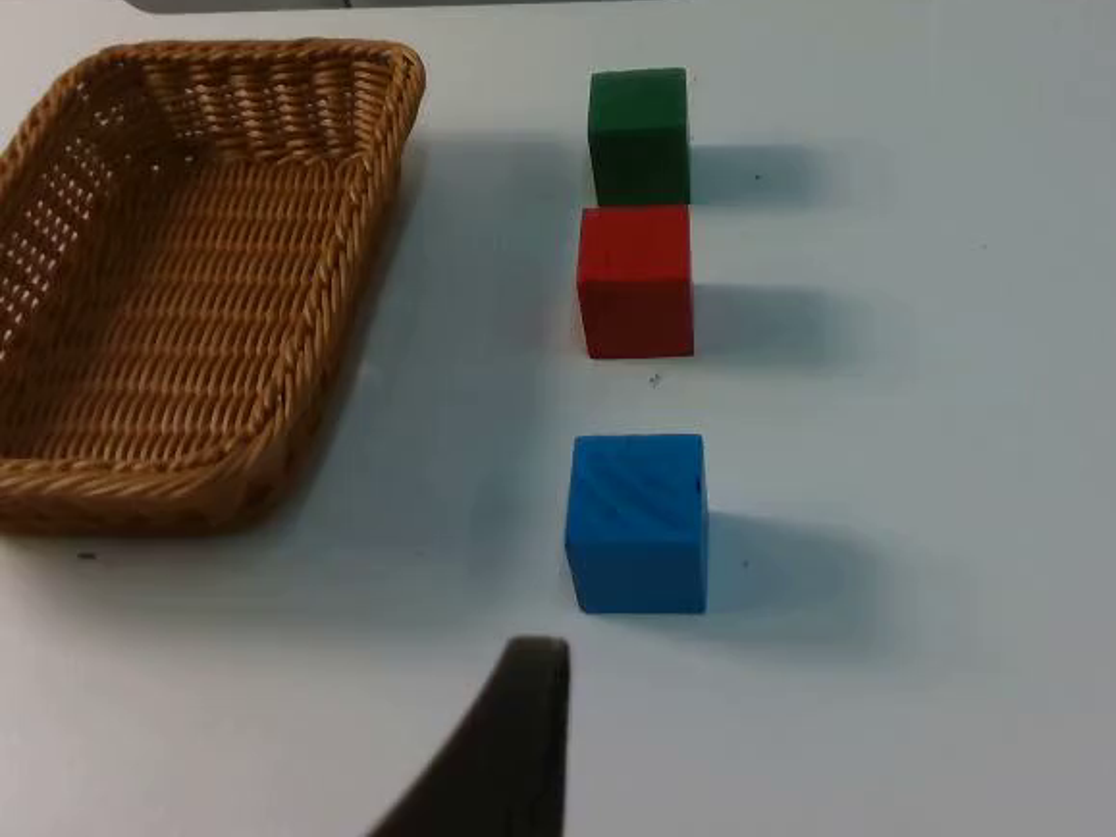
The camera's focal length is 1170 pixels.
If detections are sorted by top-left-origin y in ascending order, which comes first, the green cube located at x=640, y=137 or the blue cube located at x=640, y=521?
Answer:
The green cube.
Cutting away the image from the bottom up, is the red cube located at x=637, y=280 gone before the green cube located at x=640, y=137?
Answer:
Yes.
